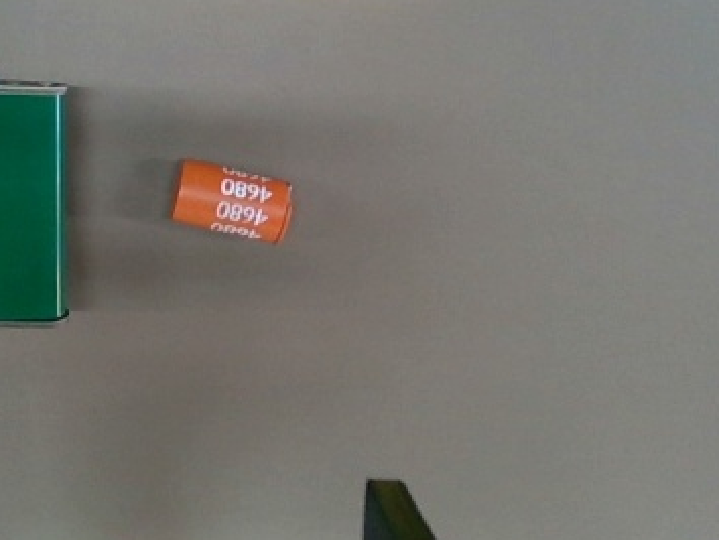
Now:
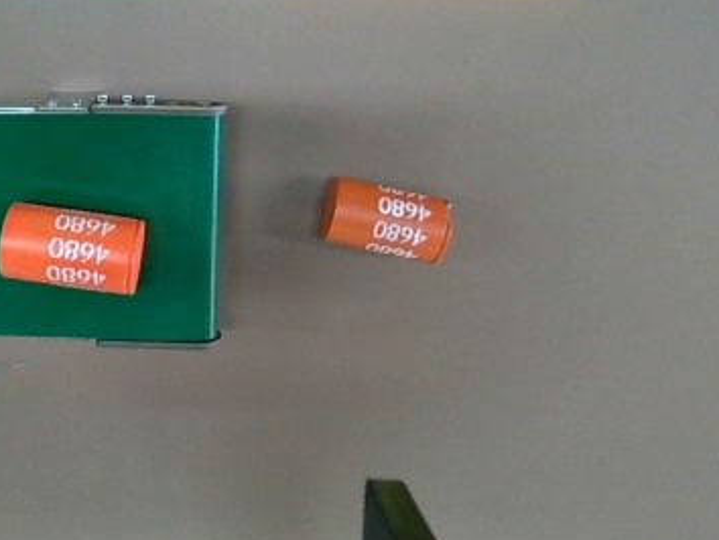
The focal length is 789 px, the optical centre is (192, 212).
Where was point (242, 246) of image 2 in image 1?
[95, 227]
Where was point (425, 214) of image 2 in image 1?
[266, 195]
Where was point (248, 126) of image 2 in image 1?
[94, 109]
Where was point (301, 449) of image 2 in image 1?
[158, 427]
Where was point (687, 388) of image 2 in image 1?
[517, 360]
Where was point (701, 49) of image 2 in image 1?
[520, 42]
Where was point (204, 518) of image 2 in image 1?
[65, 498]
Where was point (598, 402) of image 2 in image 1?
[437, 375]
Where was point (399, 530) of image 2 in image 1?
on the gripper
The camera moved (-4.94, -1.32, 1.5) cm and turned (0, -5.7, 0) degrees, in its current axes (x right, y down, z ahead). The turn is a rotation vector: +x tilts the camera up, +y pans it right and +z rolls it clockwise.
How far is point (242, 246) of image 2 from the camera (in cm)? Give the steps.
In image 1: (95, 227)
Lens distortion: small
Without the rotation = (95, 227) rotated by (0, 5.7, 0) degrees = (174, 227)
Disparity in x = 174 - 242 = -68 px
Pixels from centre = 174 - 192 = -18 px
Depth = (focal length * move right - pixels from centre * move ahead) / disparity = (789 * (-4.94) - (-18) * 1.5) / (-68) = (-3897.66 - (-27)) / (-68) = -3870.66 / (-68) = 56.9 cm
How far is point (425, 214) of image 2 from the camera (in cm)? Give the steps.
In image 1: (266, 195)
Lens distortion: small
Without the rotation = (266, 195) rotated by (0, 5.7, 0) degrees = (346, 195)
Disparity in x = 346 - 425 = -79 px
Pixels from centre = 346 - 192 = 154 px
Depth = (focal length * move right - pixels from centre * move ahead) / disparity = (789 * (-4.94) - 154 * 1.5) / (-79) = (-3897.66 - 231) / (-79) = -4128.66 / (-79) = 52.3 cm
